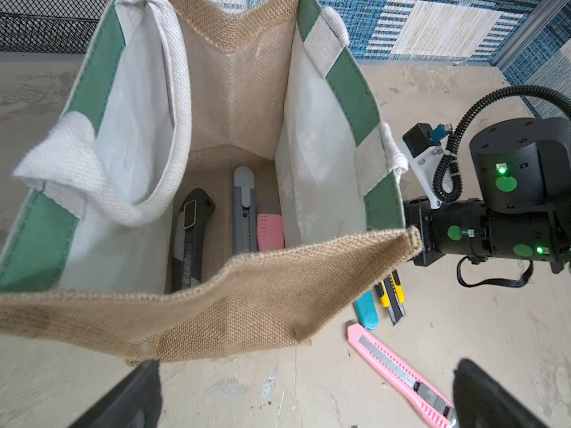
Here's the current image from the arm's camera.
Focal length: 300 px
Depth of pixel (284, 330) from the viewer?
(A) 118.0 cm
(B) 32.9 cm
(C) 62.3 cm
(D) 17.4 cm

B

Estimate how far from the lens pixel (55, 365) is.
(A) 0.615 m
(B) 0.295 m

B

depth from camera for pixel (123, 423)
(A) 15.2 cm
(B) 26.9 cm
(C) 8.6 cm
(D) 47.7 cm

C

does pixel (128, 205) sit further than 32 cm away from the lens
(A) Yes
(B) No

B

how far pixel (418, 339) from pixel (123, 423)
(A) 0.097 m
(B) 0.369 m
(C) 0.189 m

B

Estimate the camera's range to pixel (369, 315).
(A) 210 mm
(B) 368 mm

B

